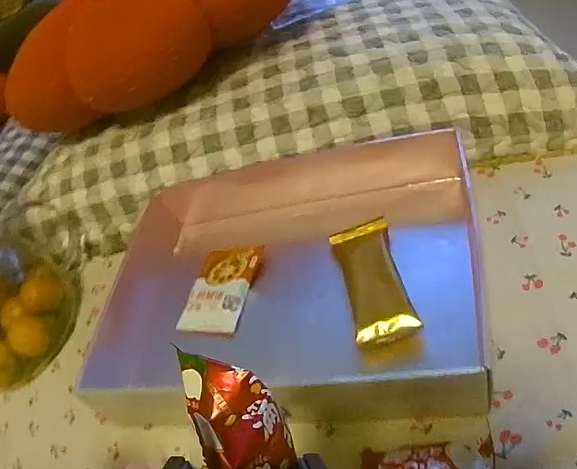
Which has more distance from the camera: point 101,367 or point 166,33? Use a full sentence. Between point 166,33 and point 101,367, the more distant from the lens is point 166,33.
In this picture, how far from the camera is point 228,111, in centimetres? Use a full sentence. The distance between the lens and point 228,111 is 45.7 cm.
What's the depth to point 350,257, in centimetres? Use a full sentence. The z-distance from the camera to point 350,257 is 36.3 cm.
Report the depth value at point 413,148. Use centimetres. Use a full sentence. Measured from the camera, point 413,148 is 38.4 cm away.
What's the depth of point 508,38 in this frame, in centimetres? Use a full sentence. From the lens, point 508,38 is about 40.8 cm away.
